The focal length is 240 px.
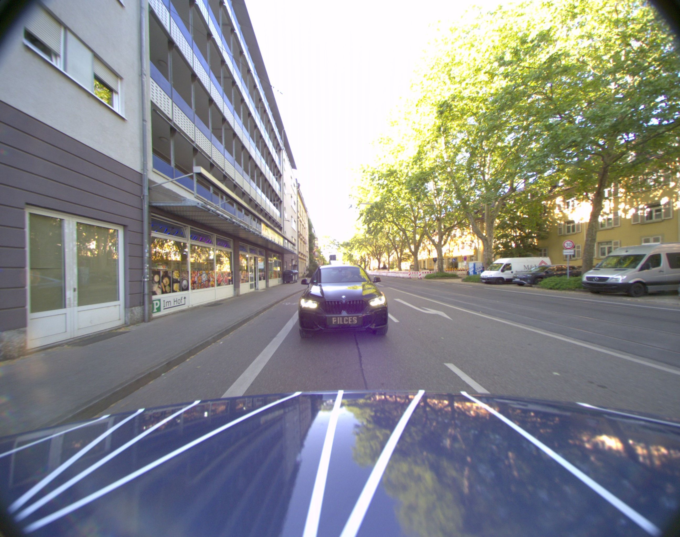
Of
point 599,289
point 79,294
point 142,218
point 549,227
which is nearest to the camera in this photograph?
point 79,294

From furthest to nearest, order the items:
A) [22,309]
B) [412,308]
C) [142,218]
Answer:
[412,308] → [142,218] → [22,309]

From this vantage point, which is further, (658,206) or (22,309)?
(658,206)

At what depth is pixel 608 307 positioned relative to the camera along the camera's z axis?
29.1ft

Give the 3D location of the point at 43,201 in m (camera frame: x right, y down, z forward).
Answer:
(-5.16, -1.21, 4.14)

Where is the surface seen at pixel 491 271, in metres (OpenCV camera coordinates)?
(13.54, 0.06, 21.53)

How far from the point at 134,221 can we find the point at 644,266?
20.4 meters

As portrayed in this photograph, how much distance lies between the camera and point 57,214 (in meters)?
4.36

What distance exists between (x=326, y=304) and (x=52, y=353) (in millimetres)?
4999

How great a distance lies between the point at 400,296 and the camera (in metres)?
14.0

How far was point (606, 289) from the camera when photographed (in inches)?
470

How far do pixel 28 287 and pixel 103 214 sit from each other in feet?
6.32

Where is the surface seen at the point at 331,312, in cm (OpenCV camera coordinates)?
(-20, 86, 495)

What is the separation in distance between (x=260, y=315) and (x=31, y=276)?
538 cm

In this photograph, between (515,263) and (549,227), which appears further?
(549,227)

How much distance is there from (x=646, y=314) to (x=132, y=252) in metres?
15.2

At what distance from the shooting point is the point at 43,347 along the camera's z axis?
13.8 ft

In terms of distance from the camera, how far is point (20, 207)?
3.82m

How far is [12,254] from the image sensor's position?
3.72m

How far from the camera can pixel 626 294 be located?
38.1ft

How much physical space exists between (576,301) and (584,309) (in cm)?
271

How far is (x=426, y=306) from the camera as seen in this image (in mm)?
10280

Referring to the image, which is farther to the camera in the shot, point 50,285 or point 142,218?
point 142,218
